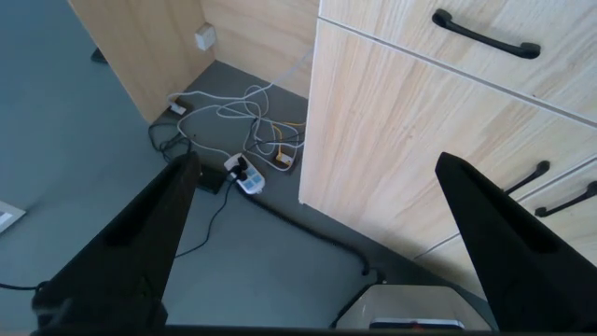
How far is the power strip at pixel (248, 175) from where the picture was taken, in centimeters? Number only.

108.9

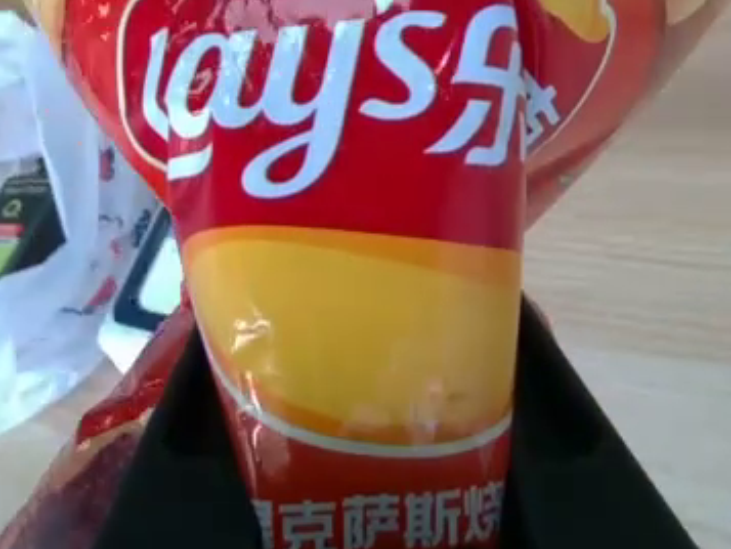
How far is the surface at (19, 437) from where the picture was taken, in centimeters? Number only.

37.9

